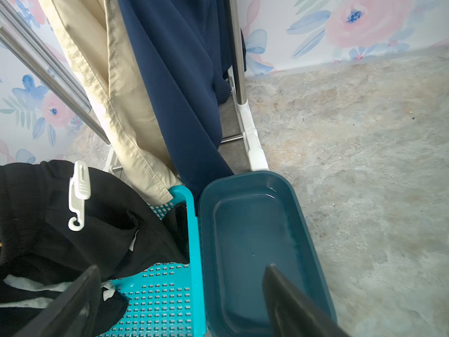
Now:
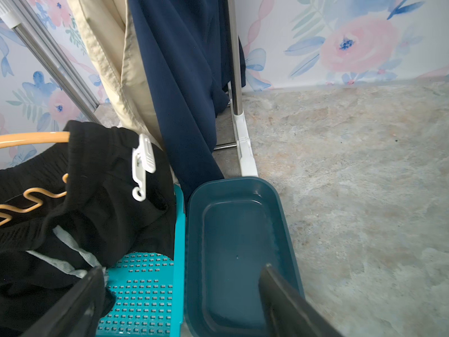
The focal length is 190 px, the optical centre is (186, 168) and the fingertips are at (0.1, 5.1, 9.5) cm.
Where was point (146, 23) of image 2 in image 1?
[139, 24]
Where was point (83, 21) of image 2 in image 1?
[61, 29]
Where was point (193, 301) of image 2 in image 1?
[212, 303]
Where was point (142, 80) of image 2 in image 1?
[132, 88]
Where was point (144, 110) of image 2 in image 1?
[137, 118]
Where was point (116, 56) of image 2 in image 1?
[102, 64]
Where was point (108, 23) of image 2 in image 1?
[90, 28]
